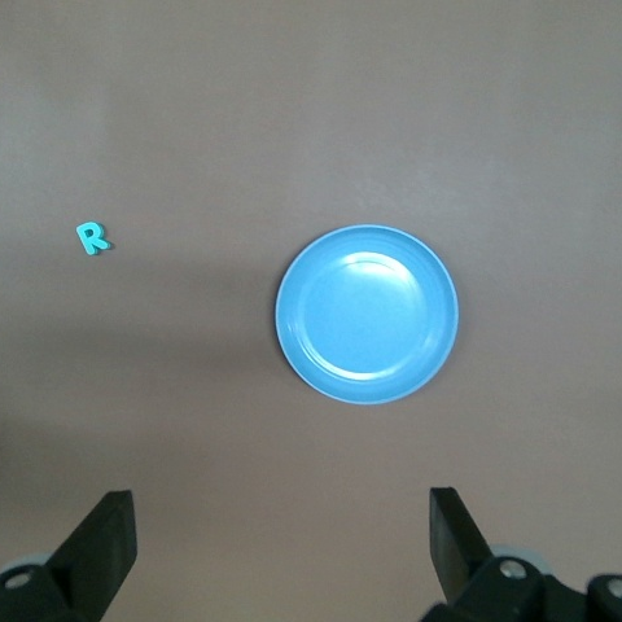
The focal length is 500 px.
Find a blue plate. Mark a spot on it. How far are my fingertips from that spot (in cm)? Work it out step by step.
Where the fingertips would meet: pixel (283, 495), depth ≈ 16.4 cm
Blue plate: pixel (367, 301), depth ≈ 55.6 cm
Forward = object depth - fingertip depth = 55.6 - 16.4 = 39.2 cm
Right of the fingertips ≈ 6.7 cm
Down from the fingertips ≈ -7.3 cm
Distance = √(forward² + right² + down²) = √(39.2² + 6.7² + (-7.3)²) = 40.4 cm
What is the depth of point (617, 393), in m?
0.575
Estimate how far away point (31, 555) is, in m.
0.612
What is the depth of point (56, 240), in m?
0.557
